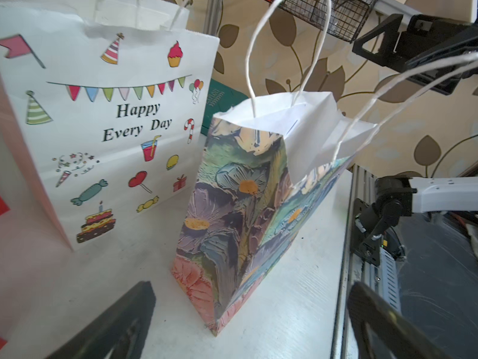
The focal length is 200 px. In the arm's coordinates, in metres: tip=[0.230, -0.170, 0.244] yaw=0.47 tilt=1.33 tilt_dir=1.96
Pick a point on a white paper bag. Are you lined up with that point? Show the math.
White paper bag: pixel (103, 100)
Spot straight below the gripper: below the image
Offset right in the image ≈ -0.147 m
Offset up in the image ≈ 0.160 m
Image right, in the arm's axes = (cos(yaw), sin(yaw)) = (cos(0.47), sin(0.47)) = (0.892, 0.453)
Image up, in the arm's axes = (-sin(yaw), cos(yaw)) = (-0.453, 0.892)
Move = offset right × image right + offset up × image up = -0.147 × (0.892, 0.453) + 0.160 × (-0.453, 0.892) = (-0.204, 0.076) m
Target = tip + move = (0.230, -0.170) + (-0.204, 0.076) = (0.026, -0.094) m
Distance to move = √((-0.204)² + 0.076²) = 0.218 m
Lined up (within 0.02 m)? 0.218 ≥ 0.02, so no
